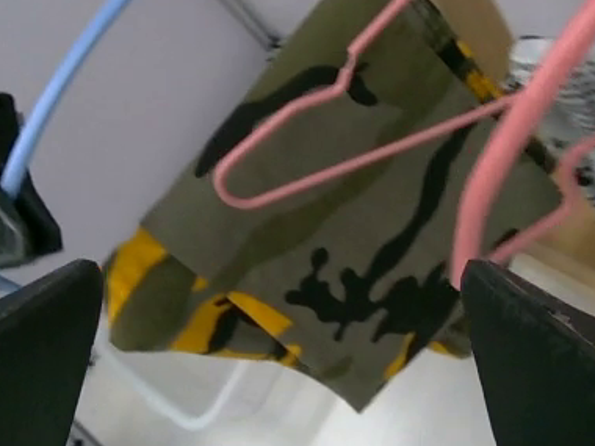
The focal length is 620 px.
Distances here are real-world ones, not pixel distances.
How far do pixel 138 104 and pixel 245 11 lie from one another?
25.6cm

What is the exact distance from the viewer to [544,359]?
0.340 ft

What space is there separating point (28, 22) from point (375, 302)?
68.4 centimetres

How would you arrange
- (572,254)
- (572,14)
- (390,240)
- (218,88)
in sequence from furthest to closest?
(218,88), (572,14), (572,254), (390,240)

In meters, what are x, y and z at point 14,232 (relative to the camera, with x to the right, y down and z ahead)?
(-0.128, 0.004, 0.278)

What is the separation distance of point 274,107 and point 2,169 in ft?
0.485

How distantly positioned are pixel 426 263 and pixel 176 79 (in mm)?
719

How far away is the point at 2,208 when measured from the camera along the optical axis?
28.2 cm

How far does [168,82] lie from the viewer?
39.79 inches

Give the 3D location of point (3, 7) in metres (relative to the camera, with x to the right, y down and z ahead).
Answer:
(-0.397, -0.292, 0.806)

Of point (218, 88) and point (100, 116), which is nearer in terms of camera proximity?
point (100, 116)

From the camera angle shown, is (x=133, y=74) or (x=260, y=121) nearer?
(x=260, y=121)

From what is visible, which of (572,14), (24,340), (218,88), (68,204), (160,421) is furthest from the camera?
(218,88)

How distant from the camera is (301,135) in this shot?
35.2 cm

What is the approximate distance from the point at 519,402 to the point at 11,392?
8.9 centimetres

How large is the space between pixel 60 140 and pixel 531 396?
0.905 m

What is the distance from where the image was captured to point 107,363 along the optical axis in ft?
3.063

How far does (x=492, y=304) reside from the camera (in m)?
0.130

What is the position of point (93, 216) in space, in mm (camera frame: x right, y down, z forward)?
(-325, -11, 977)

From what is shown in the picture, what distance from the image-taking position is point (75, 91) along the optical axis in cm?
90.6

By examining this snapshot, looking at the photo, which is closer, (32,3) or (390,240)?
(390,240)

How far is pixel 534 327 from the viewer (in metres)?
0.108

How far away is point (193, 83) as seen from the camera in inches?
41.16
